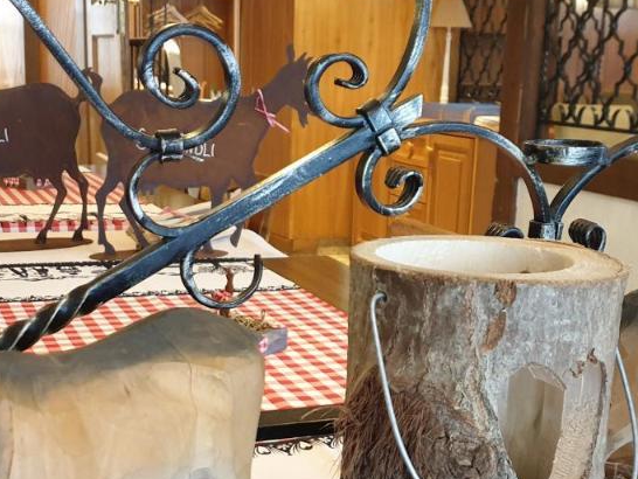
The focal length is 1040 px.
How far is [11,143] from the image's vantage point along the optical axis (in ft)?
7.29

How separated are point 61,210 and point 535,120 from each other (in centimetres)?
136

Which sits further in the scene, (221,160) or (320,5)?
(320,5)

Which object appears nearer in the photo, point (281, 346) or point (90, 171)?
point (281, 346)

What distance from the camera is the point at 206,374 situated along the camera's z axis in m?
0.68

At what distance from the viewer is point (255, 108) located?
84.1 inches

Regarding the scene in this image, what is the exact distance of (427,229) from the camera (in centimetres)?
447

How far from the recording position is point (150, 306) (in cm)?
187

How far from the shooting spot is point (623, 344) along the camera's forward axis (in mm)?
868

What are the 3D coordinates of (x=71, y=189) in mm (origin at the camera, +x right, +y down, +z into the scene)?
(-806, -158, 3473)

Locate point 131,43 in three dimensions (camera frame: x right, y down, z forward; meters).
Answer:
(-0.53, -0.55, 3.03)

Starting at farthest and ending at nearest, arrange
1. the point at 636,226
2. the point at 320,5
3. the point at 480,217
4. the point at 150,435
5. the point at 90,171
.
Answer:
1. the point at 320,5
2. the point at 480,217
3. the point at 90,171
4. the point at 636,226
5. the point at 150,435

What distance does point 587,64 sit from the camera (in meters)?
2.16

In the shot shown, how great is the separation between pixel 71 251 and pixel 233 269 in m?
0.46

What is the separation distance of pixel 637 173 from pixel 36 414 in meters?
1.64

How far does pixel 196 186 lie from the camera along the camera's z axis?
7.22 feet

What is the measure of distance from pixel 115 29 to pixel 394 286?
9.62ft

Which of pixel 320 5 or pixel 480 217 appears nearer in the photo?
pixel 480 217

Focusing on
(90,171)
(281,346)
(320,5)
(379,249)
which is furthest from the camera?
(320,5)

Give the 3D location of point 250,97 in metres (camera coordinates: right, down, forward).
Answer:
(-0.13, -0.27, 2.09)

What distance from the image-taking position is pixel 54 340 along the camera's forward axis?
169 centimetres

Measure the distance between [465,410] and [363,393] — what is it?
8 centimetres

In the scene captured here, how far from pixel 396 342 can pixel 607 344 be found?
152 mm
